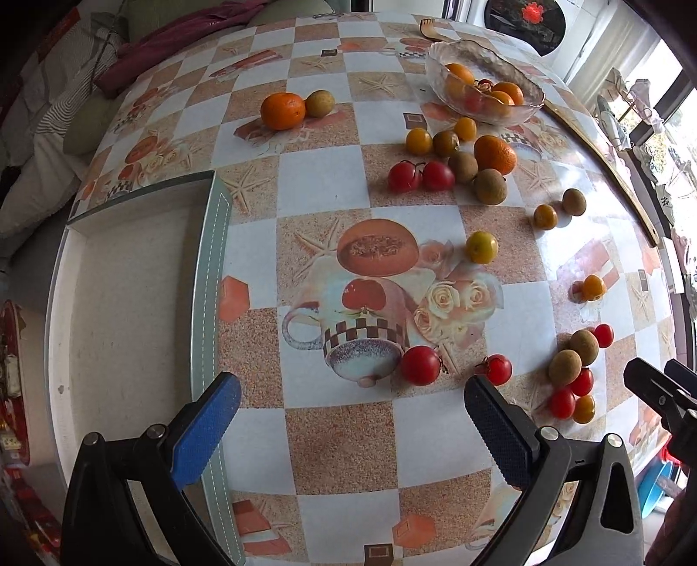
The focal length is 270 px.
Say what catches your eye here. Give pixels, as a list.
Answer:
- glass bowl [519, 74]

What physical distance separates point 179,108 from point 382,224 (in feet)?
0.988

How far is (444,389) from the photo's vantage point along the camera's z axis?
15.3 centimetres

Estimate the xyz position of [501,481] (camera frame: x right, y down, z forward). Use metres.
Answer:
(0.107, 0.131, 0.135)

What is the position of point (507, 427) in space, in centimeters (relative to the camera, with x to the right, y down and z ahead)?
(5.1, 4.2, 6.9)

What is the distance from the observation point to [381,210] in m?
0.180

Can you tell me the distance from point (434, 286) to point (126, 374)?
0.239 metres

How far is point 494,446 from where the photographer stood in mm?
76

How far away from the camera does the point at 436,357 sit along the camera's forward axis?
14.1cm

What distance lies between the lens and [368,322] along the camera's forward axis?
16.3 cm

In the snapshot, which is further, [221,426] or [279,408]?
[279,408]

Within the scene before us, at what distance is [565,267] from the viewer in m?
0.169

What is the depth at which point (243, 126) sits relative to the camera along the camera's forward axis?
204mm

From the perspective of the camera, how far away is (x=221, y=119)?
208 mm

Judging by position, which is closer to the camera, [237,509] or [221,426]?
[221,426]

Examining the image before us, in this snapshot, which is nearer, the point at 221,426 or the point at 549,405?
the point at 221,426

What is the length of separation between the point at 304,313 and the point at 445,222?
4.54 inches

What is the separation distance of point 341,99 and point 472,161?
14.2cm
